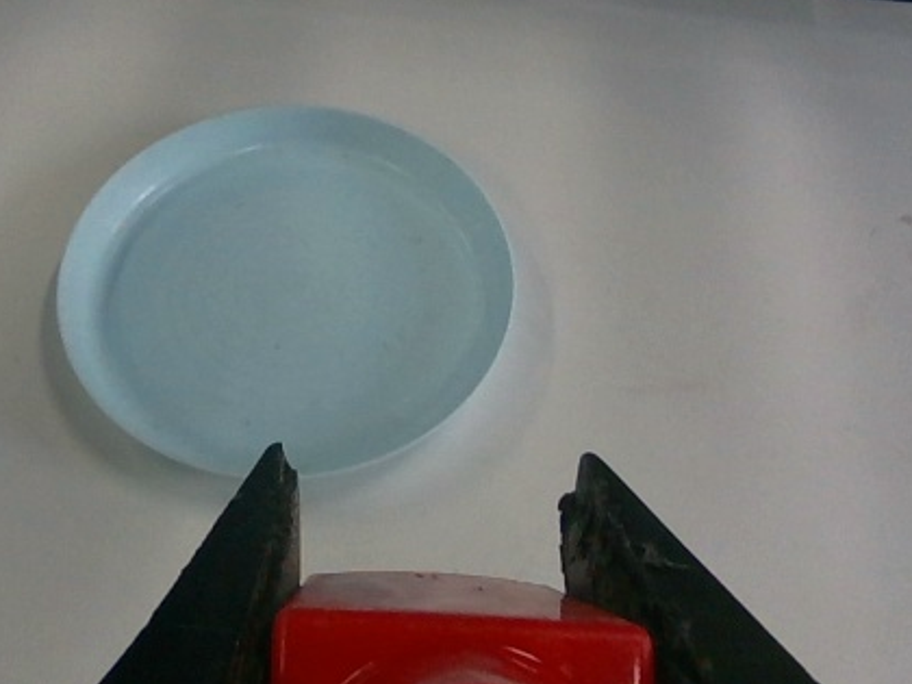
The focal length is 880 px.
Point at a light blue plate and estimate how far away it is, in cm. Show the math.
Pixel: (287, 274)
Edges: (59, 296), (510, 284)
Span in pixels = sqrt((510 - 59)^2 + (296 - 284)^2) = 451 px
Physical span: about 18.1 cm
Distance = focal length * physical span / span in pixels = 880 * 18.1 / 451 = 35.3 cm
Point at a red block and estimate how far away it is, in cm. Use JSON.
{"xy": [409, 676], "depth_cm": 7.3}
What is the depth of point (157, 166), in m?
0.389
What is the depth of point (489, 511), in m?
0.313
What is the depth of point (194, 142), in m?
0.396
